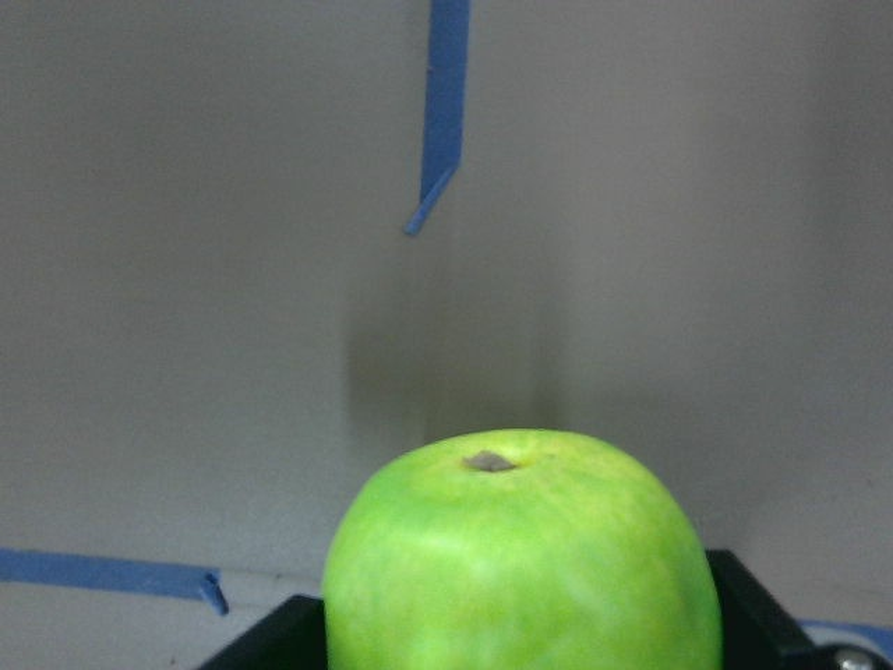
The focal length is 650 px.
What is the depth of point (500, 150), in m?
0.165
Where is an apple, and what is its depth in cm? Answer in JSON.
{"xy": [519, 547], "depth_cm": 11.9}
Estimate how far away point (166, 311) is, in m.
0.178
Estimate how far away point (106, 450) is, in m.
0.183
